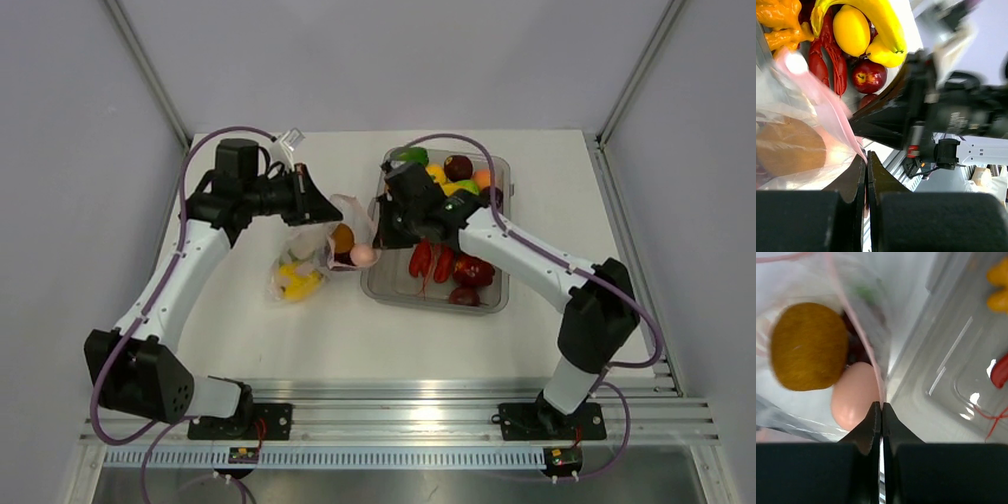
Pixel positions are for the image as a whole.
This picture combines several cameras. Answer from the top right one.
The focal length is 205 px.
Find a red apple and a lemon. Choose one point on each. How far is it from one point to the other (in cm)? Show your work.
Red apple: pixel (869, 75), depth ≈ 42.8 cm
Lemon: pixel (851, 30), depth ≈ 36.5 cm
Difference in the image plane ≈ 7.2 cm
Depth difference = 42.8 − 36.5 = 6.3 cm
Straight-line distance = √(difference in the image plane² + depth difference²) = √(7.2² + 6.3²) = 9.6 cm
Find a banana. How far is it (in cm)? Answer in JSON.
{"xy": [883, 26], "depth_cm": 34.9}
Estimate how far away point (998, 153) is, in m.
0.490
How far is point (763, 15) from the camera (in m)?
0.286
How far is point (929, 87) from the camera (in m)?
0.182
